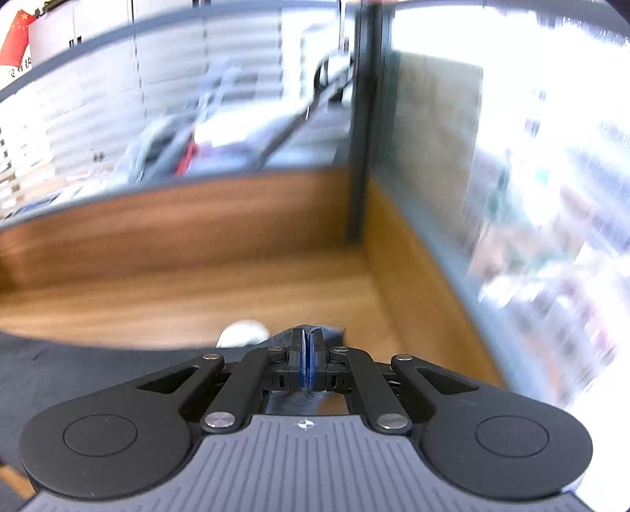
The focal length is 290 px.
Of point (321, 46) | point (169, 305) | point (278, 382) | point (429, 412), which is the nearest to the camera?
point (429, 412)

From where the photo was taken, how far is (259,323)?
327 mm

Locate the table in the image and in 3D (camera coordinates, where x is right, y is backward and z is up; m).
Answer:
[158,310], at (-0.194, -0.341, -0.060)

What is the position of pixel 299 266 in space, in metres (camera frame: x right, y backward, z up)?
(-0.011, -0.398, -0.003)

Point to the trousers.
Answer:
(60,377)

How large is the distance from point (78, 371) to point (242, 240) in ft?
0.968

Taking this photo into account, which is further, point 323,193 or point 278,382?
point 323,193

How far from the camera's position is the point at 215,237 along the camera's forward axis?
401 mm

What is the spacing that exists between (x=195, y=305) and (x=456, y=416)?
0.345m

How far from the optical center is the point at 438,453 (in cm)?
4.4

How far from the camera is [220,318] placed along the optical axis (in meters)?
0.335

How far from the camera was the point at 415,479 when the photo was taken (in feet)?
0.126

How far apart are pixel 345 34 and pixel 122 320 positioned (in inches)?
17.80

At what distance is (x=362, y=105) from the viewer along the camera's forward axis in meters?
0.311

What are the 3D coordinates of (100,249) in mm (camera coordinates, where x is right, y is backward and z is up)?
(-326, -375, 23)

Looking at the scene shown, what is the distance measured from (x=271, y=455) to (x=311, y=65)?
358 mm

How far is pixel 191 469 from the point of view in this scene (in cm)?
4.0

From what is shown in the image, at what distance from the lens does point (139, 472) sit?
0.118 feet

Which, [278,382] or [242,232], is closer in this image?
[278,382]
